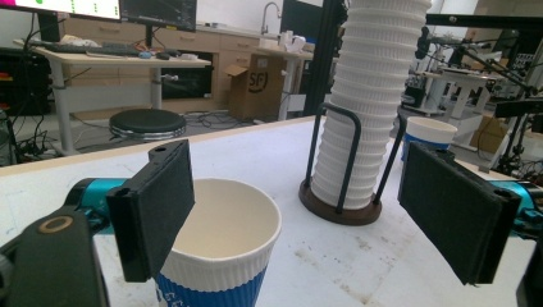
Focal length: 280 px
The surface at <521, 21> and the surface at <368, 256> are 1107 millimetres apart.
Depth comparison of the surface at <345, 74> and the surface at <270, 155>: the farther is the surface at <270, 155>.
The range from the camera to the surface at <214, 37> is 2697 millimetres.
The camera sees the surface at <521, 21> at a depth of 910 millimetres.
